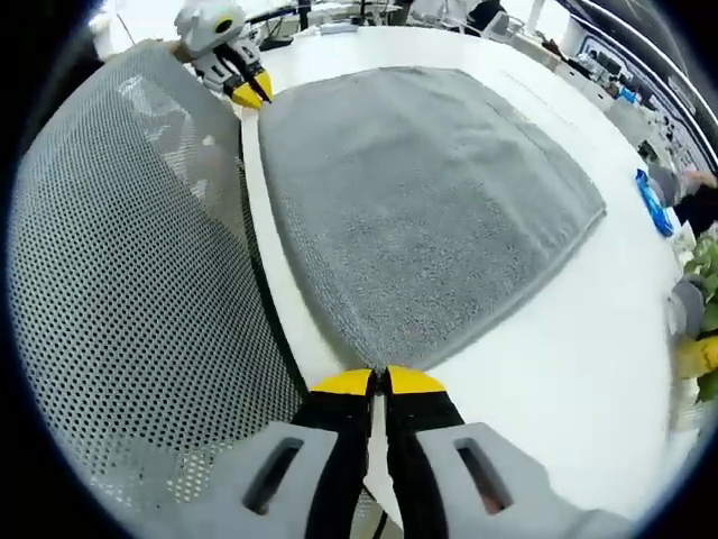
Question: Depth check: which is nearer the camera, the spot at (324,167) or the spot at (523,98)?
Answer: The spot at (324,167).

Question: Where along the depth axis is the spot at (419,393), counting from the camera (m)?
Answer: 0.079 m.

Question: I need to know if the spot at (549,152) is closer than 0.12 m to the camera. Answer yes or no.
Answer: No.

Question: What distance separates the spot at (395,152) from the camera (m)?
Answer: 0.197 m.

